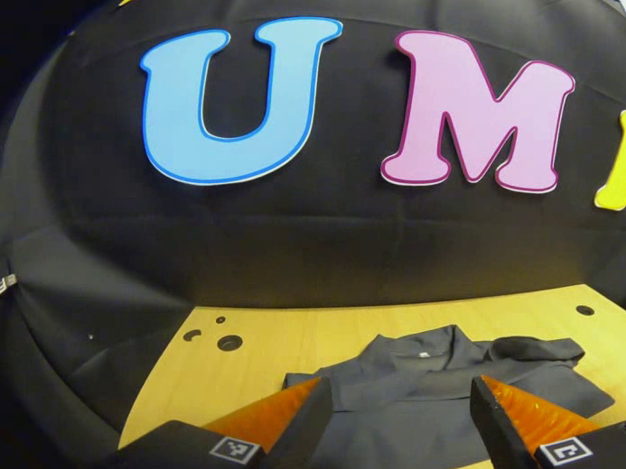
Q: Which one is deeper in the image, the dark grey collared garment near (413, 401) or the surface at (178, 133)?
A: surface at (178, 133)
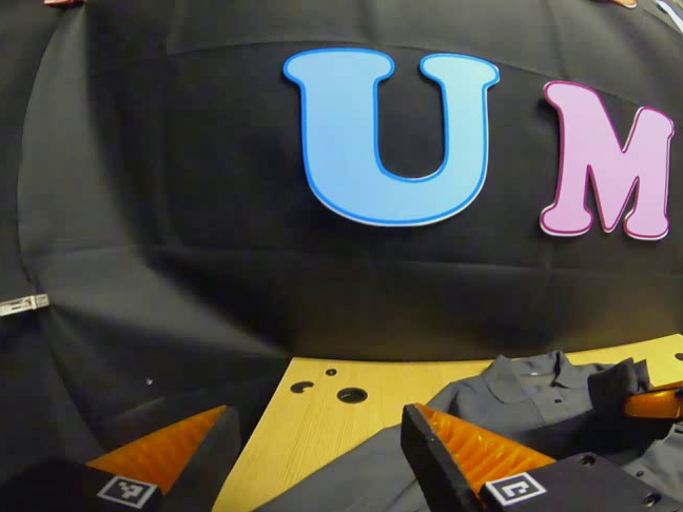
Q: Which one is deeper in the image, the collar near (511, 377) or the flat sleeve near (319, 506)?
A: collar
